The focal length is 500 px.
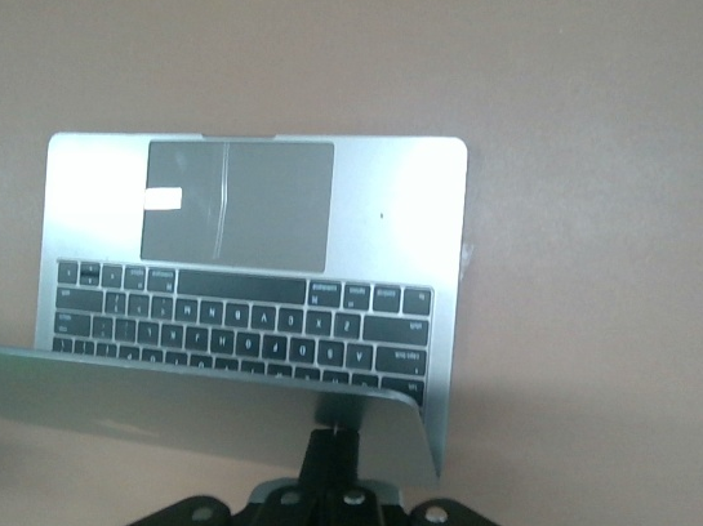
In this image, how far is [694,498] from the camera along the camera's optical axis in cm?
26.6

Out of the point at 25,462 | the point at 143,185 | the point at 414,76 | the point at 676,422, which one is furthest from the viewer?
the point at 25,462

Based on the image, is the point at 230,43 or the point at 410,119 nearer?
the point at 410,119

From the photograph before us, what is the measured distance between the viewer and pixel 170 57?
365mm

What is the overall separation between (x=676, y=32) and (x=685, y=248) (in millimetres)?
125

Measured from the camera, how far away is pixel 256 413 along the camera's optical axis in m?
0.17

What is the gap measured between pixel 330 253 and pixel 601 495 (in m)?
0.22

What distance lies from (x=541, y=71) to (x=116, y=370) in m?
0.28

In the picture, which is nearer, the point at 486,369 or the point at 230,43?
the point at 486,369

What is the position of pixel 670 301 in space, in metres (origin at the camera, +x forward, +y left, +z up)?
(0.276, -0.182, -0.022)

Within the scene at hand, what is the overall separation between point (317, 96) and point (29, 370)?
0.24 meters

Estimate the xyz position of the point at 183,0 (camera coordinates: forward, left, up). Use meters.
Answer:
(0.366, 0.120, 0.187)

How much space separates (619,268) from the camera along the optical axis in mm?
283

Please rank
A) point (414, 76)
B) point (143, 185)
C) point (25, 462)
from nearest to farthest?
point (414, 76) → point (143, 185) → point (25, 462)

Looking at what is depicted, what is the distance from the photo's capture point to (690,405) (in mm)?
269

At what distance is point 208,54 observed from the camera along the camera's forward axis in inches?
14.10

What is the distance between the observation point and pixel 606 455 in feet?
0.91

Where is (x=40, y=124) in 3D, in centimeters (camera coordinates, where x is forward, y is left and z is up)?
(39.0, 23.6, 10.5)

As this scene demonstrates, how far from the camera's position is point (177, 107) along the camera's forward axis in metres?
0.36

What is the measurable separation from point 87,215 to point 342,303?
0.20 meters

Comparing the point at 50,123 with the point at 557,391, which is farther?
the point at 50,123

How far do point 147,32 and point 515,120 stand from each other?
269 millimetres

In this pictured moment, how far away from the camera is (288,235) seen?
32.4 cm
